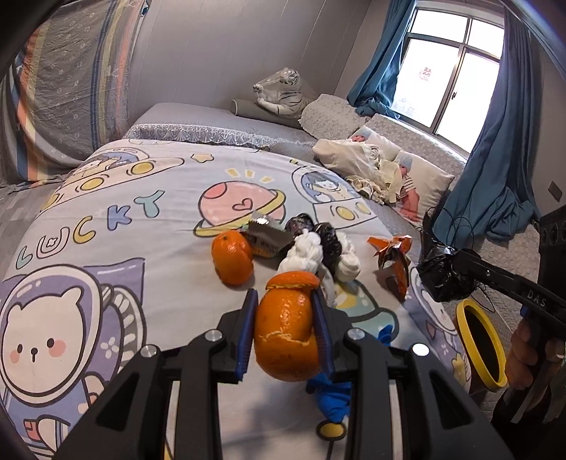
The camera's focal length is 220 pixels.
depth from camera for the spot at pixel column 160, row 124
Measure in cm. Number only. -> 99.9
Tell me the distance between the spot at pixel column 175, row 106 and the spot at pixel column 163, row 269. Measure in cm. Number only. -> 191.8
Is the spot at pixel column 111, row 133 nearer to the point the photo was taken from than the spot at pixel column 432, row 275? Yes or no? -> no
